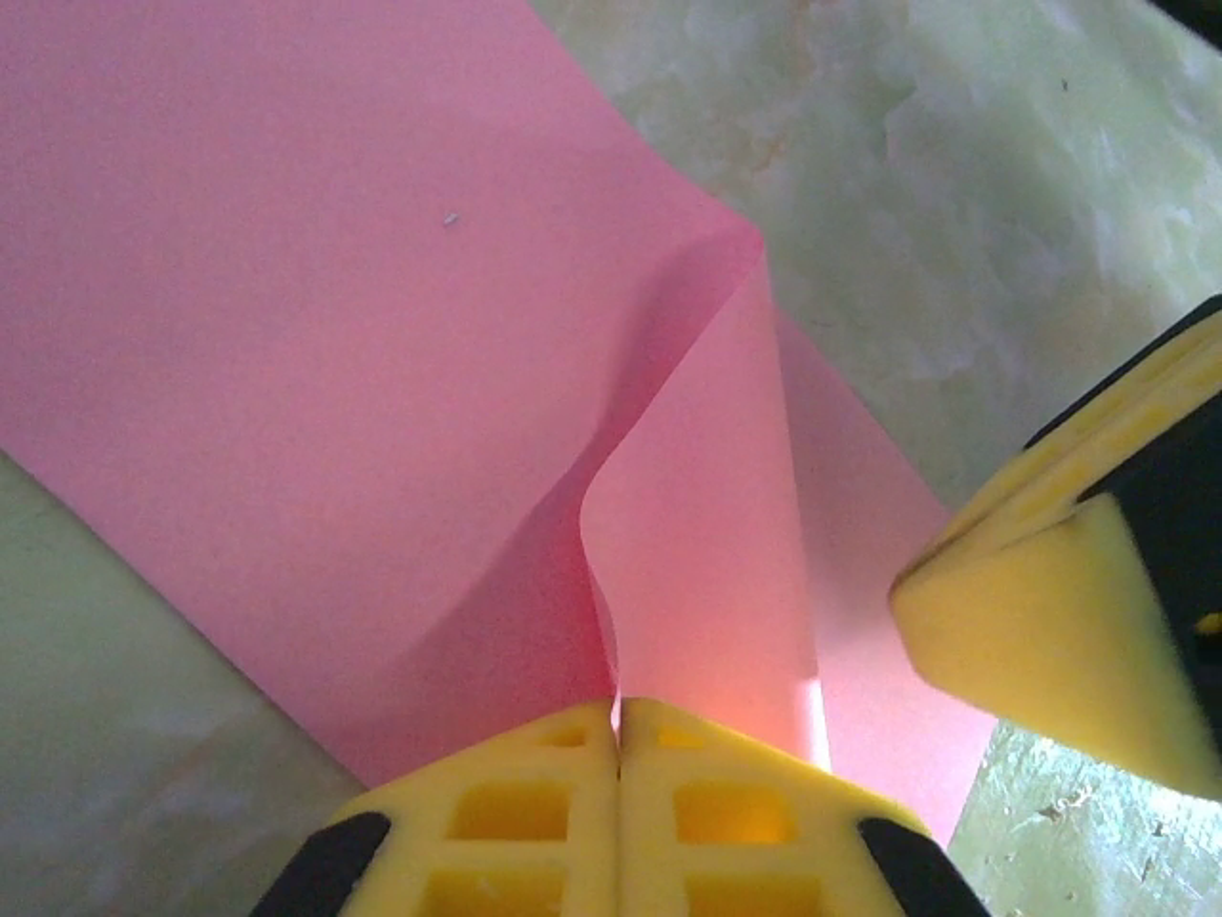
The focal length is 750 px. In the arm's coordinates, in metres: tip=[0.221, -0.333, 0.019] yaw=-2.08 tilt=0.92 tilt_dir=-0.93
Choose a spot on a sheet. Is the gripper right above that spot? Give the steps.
Sheet: pixel (384, 325)
Where the gripper would land: (598, 692)
Error right in the picture ≈ -0.033 m
Error up in the picture ≈ 0.046 m
Picture right, in the arm's axes = (cos(yaw), sin(yaw)) = (cos(-2.08), sin(-2.08)) = (-0.487, -0.873)
Picture up, in the arm's axes = (-sin(yaw), cos(yaw)) = (0.873, -0.487)
Move = error right * picture right + error up * picture up = -0.033 * (-0.487, -0.873) + 0.046 * (0.873, -0.487) = (0.056, 0.006) m
Target = tip + move = (0.221, -0.333) + (0.056, 0.006) = (0.277, -0.327) m
Length of the move = sqrt(0.056^2 + 0.006^2) = 0.056 m
Lined up (within 0.02 m)? 0.056 >= 0.02, so no
